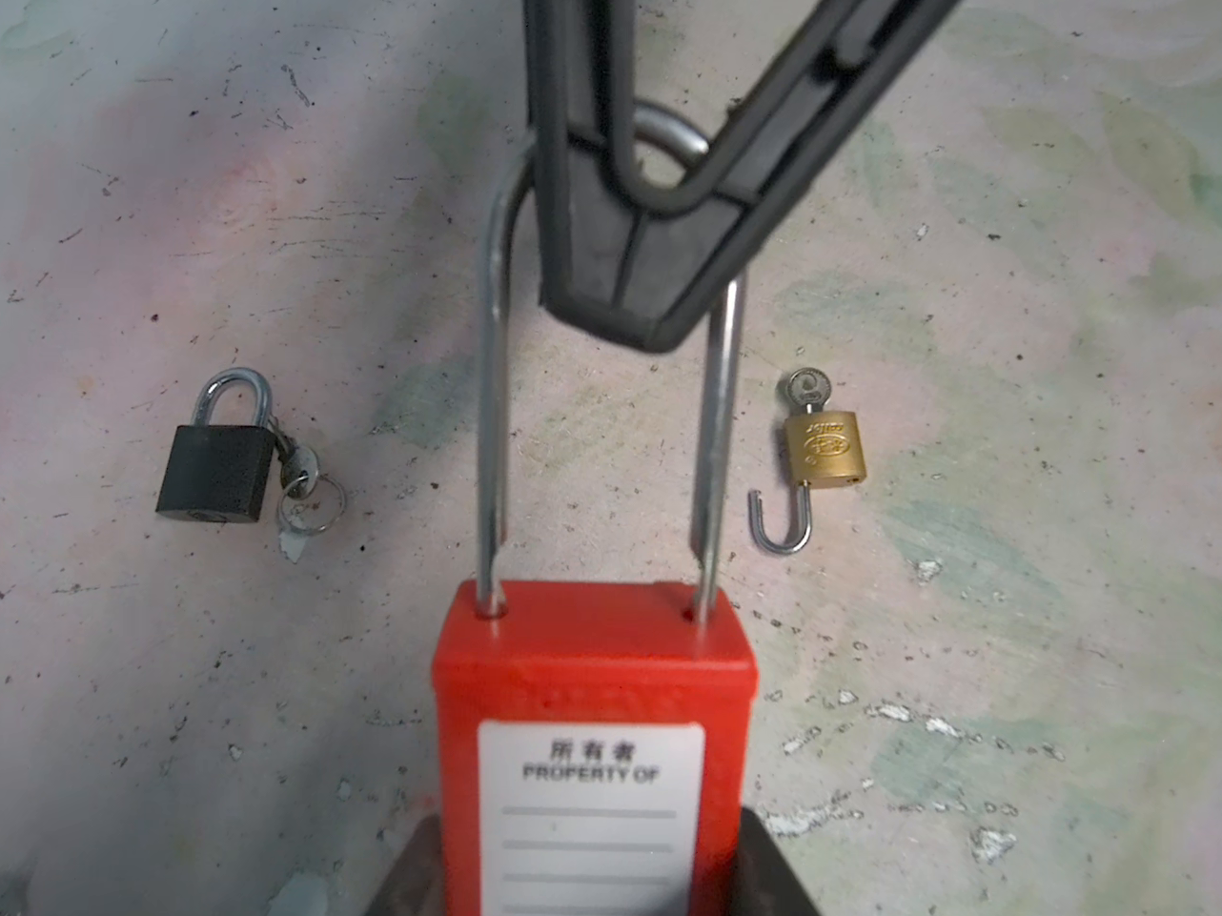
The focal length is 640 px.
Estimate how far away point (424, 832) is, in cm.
8.7
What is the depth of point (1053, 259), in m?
0.21
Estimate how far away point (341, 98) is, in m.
0.27
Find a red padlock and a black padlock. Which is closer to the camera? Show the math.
Red padlock: at (598, 683), depth: about 7.5 cm
Black padlock: at (216, 473), depth: about 20.7 cm
Compare the depths: 7.5 < 20.7
Answer: red padlock
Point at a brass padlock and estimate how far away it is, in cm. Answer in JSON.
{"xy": [826, 460], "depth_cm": 19.1}
